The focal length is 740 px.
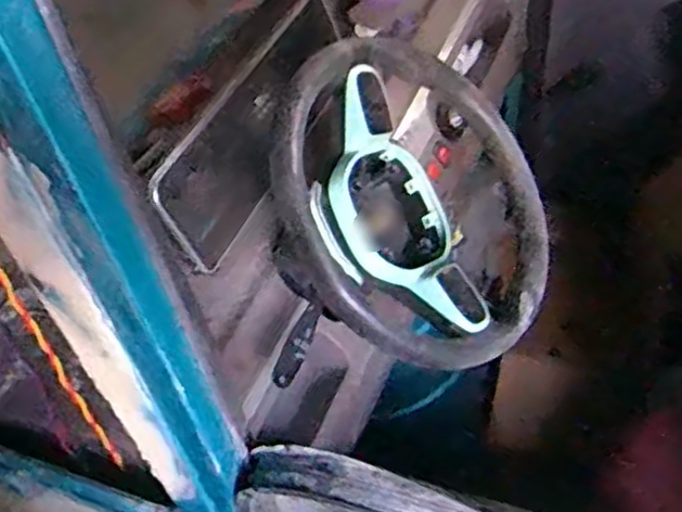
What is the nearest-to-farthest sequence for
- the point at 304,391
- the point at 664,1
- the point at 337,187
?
1. the point at 337,187
2. the point at 304,391
3. the point at 664,1

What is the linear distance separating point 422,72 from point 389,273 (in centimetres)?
22.4

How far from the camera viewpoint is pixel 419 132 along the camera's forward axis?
1.07 meters

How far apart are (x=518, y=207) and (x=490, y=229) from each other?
2.292ft

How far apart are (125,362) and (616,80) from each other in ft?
4.00

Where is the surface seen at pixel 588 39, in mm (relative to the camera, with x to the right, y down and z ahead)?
(485, -424, 1427)

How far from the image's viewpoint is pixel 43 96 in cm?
28.5

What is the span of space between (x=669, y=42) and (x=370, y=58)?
81.1cm

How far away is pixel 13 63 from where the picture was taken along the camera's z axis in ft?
0.90

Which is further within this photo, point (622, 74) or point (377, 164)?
point (622, 74)

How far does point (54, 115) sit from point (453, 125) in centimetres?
86.4

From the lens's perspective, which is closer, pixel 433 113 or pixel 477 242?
pixel 433 113

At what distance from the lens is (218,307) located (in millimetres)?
835

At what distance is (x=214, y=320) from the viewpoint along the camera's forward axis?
2.720ft

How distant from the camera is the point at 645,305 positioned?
3.738 feet

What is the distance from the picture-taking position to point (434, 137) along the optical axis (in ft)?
3.56

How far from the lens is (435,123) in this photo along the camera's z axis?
3.590 ft

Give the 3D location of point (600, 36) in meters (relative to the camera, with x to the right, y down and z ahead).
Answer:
(0.502, -0.425, 1.408)

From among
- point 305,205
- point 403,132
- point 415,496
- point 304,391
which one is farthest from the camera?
point 403,132

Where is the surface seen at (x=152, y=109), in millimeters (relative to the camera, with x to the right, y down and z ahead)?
(-265, -207, 1053)

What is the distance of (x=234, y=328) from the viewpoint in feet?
2.60

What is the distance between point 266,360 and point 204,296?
0.371ft

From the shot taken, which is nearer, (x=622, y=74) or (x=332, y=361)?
(x=332, y=361)
